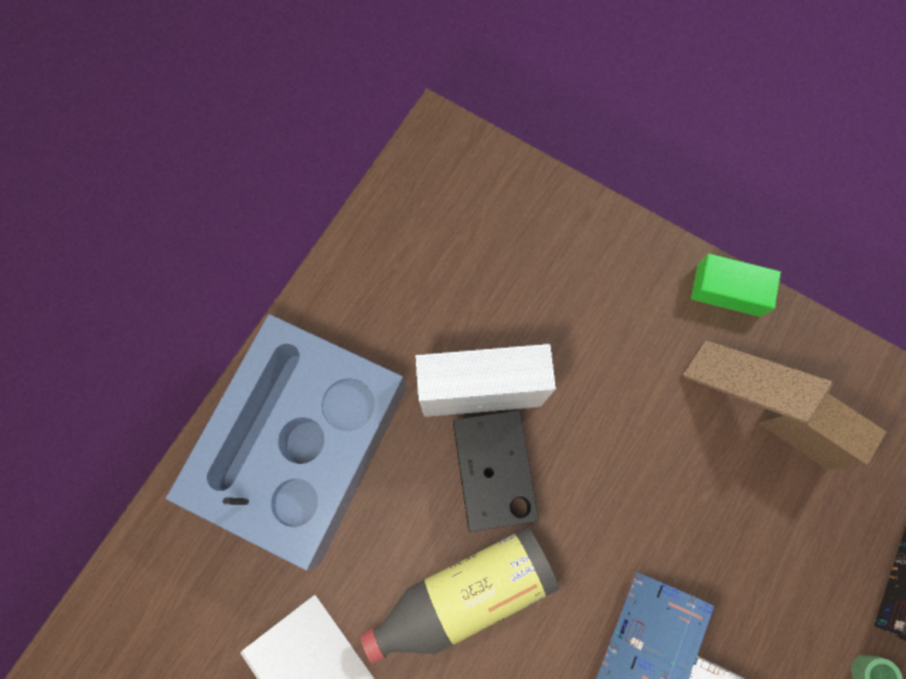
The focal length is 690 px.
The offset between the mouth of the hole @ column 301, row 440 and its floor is 3.9 cm.
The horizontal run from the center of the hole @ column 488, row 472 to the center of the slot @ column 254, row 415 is 24.3 cm.
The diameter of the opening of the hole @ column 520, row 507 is 2.2 cm.
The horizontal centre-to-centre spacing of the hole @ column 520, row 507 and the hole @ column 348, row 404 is 20.1 cm.
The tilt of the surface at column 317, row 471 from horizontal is 0 degrees.
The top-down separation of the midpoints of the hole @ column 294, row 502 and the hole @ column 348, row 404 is 10.8 cm.
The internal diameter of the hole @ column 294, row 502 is 4.6 cm.
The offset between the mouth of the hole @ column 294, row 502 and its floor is 1.9 cm.
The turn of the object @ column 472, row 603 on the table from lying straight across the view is 26 degrees.
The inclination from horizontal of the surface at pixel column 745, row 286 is 0 degrees.
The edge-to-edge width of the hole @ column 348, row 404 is 5.4 cm.
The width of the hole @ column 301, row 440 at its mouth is 4.6 cm.
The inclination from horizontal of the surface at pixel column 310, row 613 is 44 degrees.
